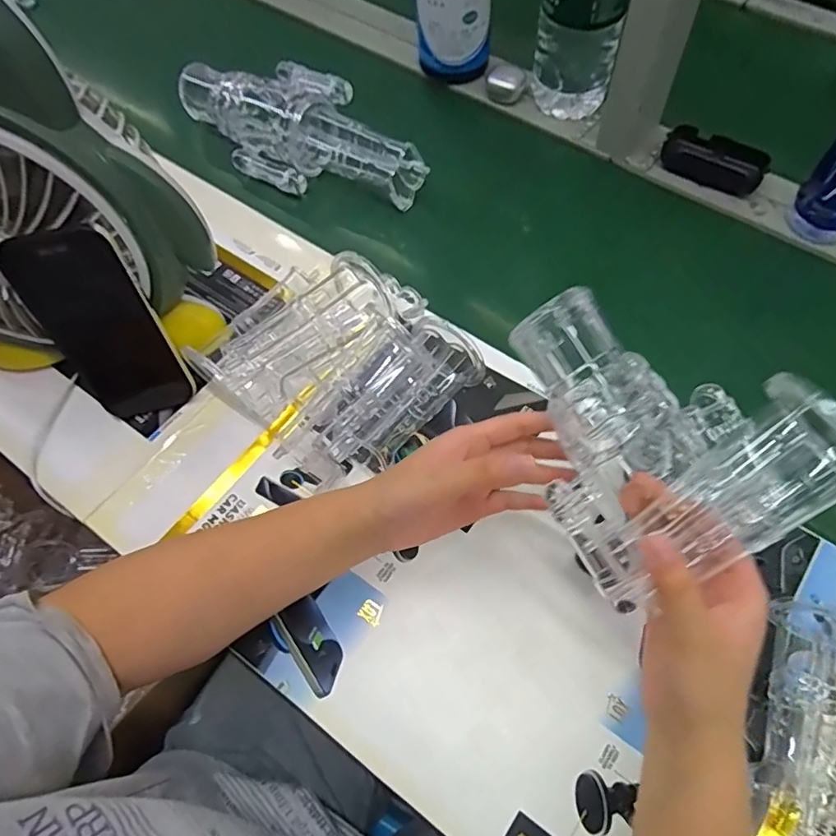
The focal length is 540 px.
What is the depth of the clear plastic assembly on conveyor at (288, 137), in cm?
59.7
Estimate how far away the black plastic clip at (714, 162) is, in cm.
59.8
